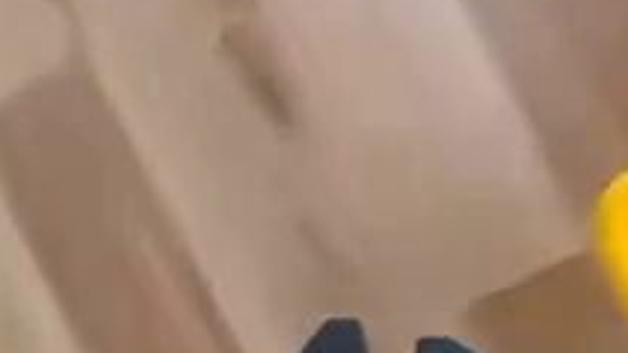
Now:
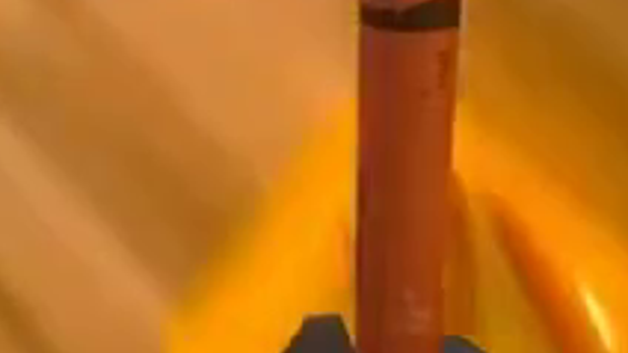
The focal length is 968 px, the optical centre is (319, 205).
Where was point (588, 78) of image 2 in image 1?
out of view
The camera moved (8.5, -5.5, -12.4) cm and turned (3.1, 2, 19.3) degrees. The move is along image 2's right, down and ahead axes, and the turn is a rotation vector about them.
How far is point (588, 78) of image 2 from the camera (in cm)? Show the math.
In image 1: out of view, so can't triangulate
Estimated depth ≈ 30.5 cm
